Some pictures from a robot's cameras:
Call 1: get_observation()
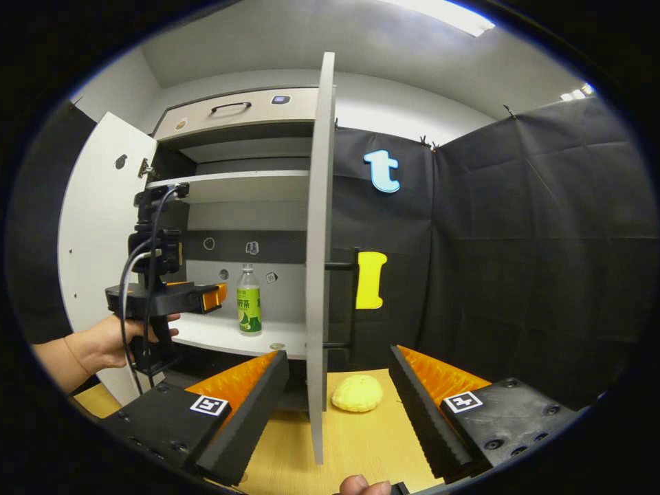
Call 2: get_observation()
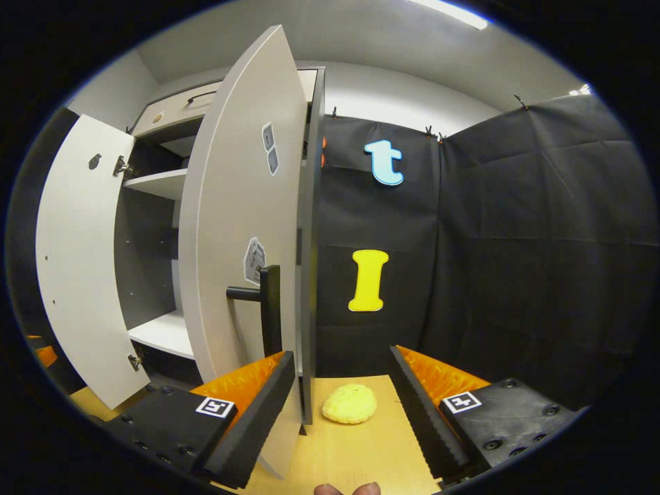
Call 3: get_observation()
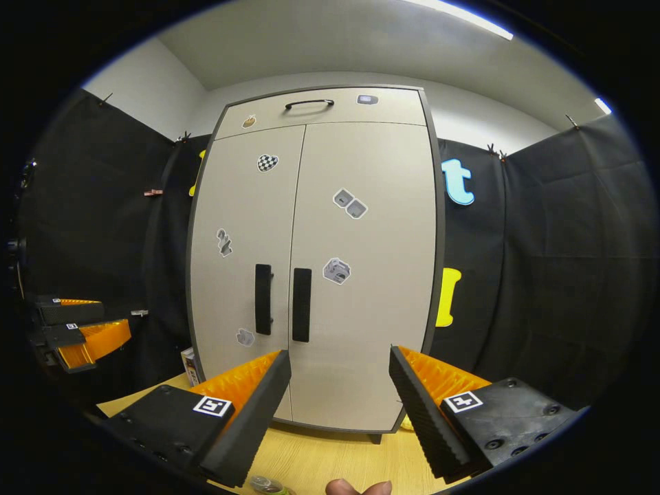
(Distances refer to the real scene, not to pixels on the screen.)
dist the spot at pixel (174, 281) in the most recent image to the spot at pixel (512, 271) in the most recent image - 167 cm
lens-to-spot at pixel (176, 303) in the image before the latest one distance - 65 cm
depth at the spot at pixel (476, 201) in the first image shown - 83 cm
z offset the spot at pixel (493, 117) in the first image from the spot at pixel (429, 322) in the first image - 43 cm
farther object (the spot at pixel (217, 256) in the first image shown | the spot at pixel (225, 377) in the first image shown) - The spot at pixel (217, 256) in the first image shown
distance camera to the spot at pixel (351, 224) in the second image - 94 cm
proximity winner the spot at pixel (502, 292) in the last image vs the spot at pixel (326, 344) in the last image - The spot at pixel (326, 344) in the last image
